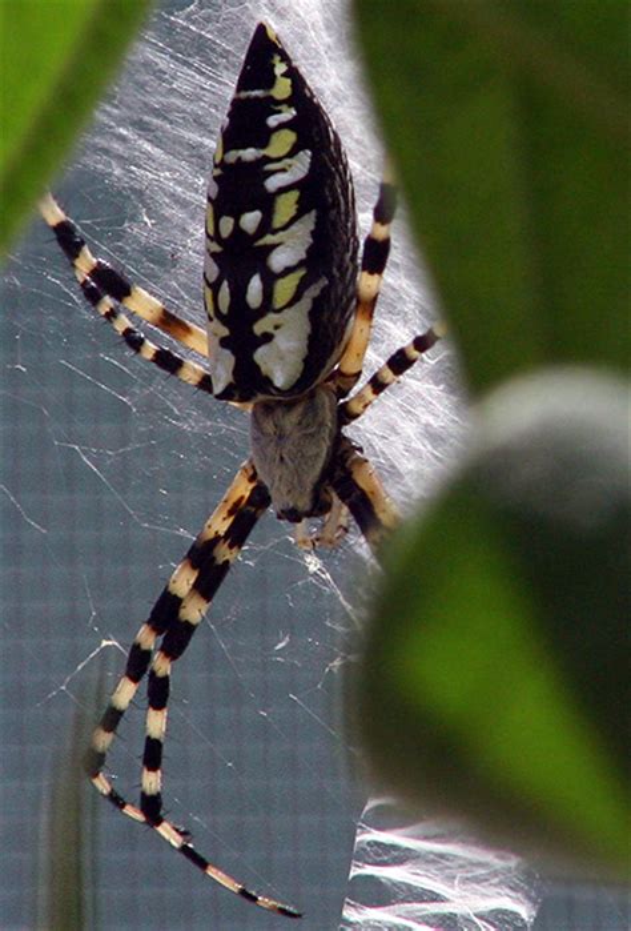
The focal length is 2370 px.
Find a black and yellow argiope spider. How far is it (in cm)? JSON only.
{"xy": [260, 370], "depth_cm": 11.6}
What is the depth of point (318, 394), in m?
0.125
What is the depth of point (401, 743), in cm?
4.7
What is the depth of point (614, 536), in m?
0.047
